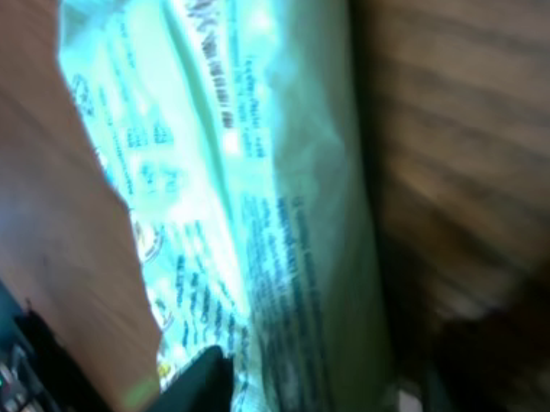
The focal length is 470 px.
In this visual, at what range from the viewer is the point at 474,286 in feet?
0.26

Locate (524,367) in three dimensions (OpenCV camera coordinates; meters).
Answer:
(0.043, 0.028, 0.076)

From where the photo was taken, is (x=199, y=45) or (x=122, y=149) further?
(x=122, y=149)

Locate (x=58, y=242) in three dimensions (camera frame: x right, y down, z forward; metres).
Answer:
(-0.123, 0.021, 0.289)

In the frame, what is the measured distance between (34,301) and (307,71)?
45.7 centimetres

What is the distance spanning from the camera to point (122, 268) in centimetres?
22.0

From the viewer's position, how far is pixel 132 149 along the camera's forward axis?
0.10 meters

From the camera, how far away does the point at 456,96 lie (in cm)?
6.6

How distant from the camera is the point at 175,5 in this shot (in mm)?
67

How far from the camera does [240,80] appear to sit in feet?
0.21

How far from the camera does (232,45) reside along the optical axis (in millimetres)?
63

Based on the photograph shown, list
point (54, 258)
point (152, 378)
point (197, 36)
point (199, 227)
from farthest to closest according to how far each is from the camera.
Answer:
point (54, 258) → point (152, 378) → point (199, 227) → point (197, 36)

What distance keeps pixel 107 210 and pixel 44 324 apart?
318 mm

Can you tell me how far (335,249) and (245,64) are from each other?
31 mm

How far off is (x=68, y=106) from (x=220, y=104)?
137mm

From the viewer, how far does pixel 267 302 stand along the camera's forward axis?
0.08 meters

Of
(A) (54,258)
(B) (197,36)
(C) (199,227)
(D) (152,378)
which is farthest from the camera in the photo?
(A) (54,258)

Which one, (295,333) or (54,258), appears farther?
(54,258)

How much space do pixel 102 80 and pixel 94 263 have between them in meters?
0.17

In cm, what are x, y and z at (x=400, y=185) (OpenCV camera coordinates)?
(2.2, -0.4, 8.1)

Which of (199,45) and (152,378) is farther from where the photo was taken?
(152,378)

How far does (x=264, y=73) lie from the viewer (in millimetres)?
63

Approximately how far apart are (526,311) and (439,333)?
0.02 metres
